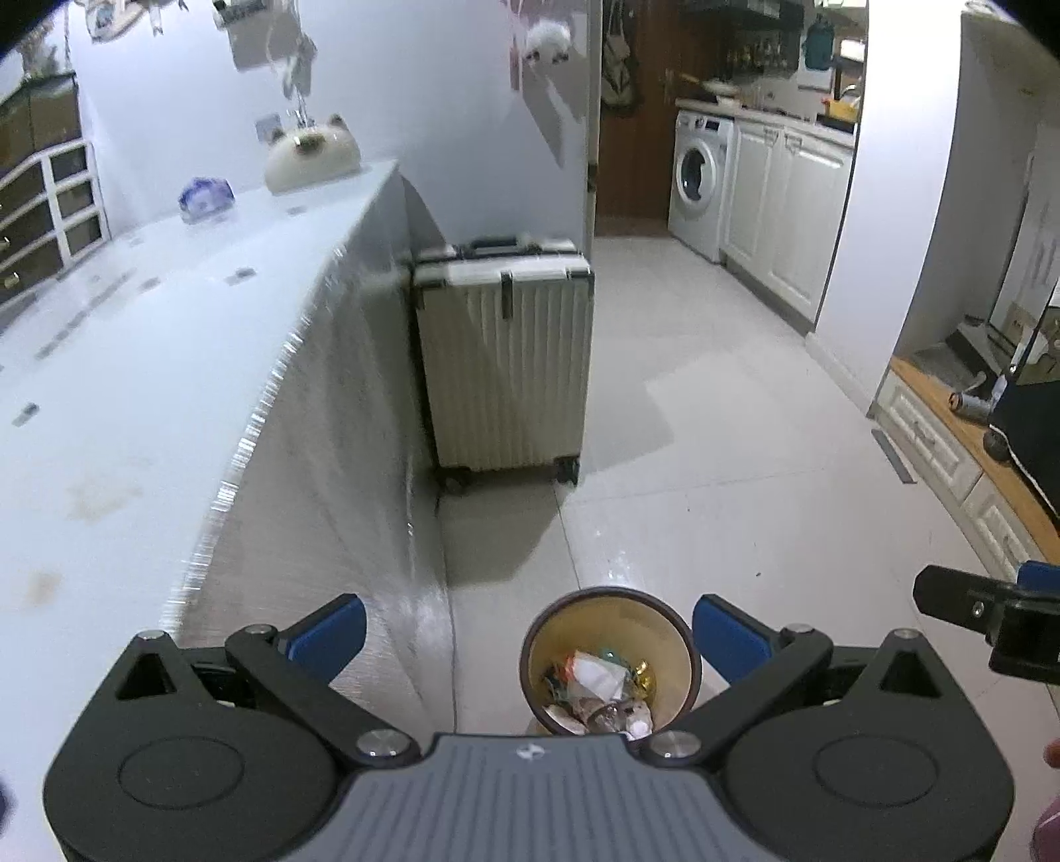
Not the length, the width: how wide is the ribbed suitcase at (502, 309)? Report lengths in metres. 0.334 m.
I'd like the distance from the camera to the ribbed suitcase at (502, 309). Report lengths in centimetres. 87.4 cm.
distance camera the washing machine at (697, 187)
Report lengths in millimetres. 2271 mm.
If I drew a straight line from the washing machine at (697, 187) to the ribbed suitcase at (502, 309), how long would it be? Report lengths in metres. 2.166 m.
